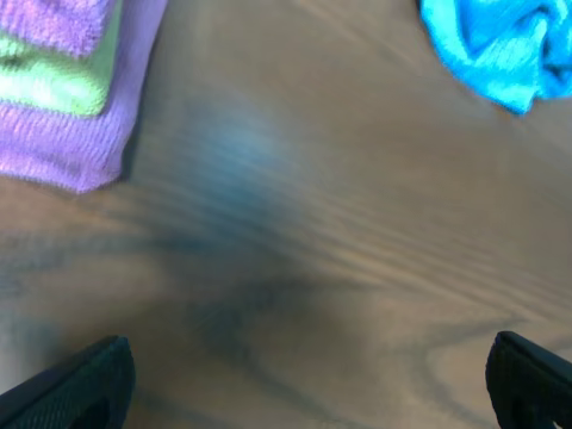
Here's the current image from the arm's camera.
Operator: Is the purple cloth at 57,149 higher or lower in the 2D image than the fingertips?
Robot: Higher
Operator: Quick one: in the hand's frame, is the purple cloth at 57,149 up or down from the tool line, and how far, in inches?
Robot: 1.3 in up
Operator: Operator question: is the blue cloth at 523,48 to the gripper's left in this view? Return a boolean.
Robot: False
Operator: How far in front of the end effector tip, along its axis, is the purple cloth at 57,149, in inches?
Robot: ~2.5 in
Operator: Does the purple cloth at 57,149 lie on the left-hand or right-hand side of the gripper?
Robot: Left
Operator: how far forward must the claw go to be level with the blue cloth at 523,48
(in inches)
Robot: ~11.0 in
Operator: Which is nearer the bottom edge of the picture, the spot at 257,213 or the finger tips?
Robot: The finger tips
